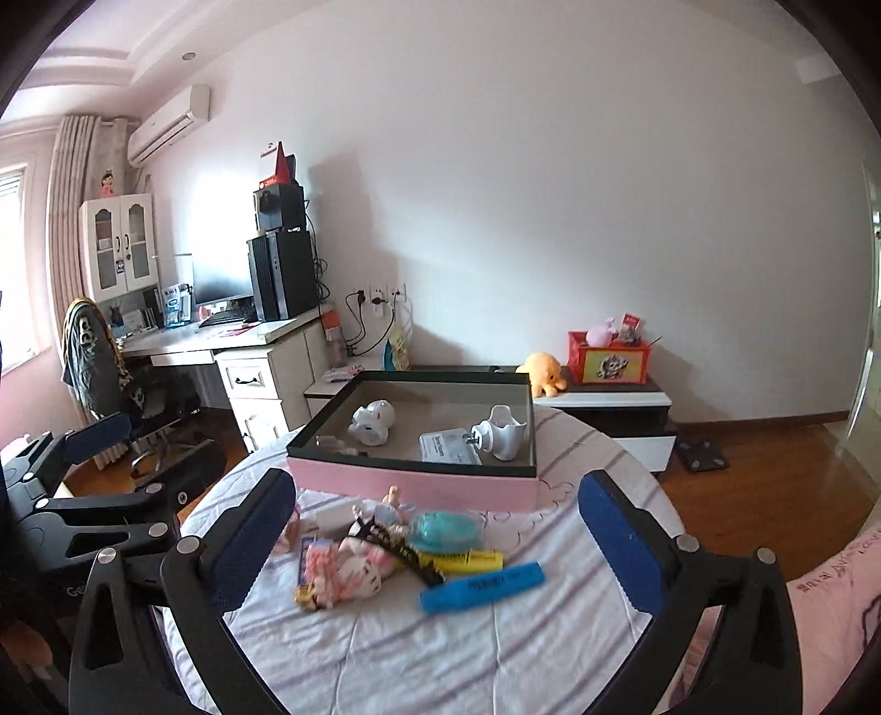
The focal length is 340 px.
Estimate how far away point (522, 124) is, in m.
1.13
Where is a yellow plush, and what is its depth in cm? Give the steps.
Position in the image: (543, 374)
Opposite edges: (530, 354), (558, 393)
Apparent size = √((558 - 530)² + (393 - 354)²) = 48 px
Real size ≈ 18.4 cm
Distance = focal length · real size / apparent size = 340 · 18.4 / 48 = 130.3 cm
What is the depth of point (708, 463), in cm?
120.6
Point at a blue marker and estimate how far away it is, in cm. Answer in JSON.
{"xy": [482, 586], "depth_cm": 23.3}
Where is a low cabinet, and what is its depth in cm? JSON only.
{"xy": [612, 399], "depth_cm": 115.5}
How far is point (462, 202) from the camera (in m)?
1.32
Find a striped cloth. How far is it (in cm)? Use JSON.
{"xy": [441, 649], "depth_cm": 19.1}
